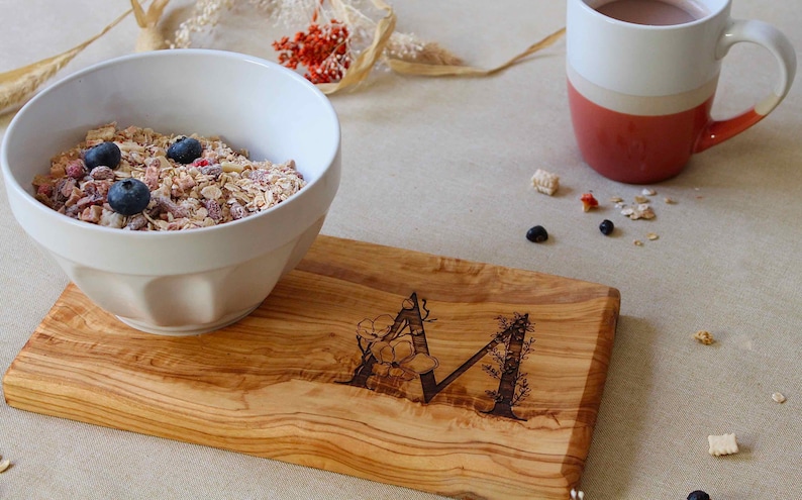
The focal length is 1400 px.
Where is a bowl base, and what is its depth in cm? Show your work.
Location: (188, 327)
Edge pixels: (117, 318), (259, 305)
Span in the image = sqrt((259 - 117)^2 + (318 - 305)^2) = 143 px
Real span: about 6.2 cm
Depth = focal length * real span / span in the image = 1400 * 6.2 / 143 = 60.7 cm
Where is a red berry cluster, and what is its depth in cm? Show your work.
Location: (317, 52)
Edge pixels: (273, 47), (347, 52)
Span in the image = sqrt((347 - 273)^2 + (52 - 47)^2) = 74 px
Real span: about 4.3 cm
Depth = focal length * real span / span in the image = 1400 * 4.3 / 74 = 81.4 cm
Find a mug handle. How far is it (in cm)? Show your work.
Location: (770, 100)
Edge pixels: (702, 151), (772, 26)
Span in the image = sqrt((772 - 702)^2 + (151 - 26)^2) = 143 px
Real span: about 7.0 cm
Depth = focal length * real span / span in the image = 1400 * 7.0 / 143 = 68.5 cm
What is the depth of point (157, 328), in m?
0.609
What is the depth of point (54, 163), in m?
0.615
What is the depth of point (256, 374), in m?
0.596
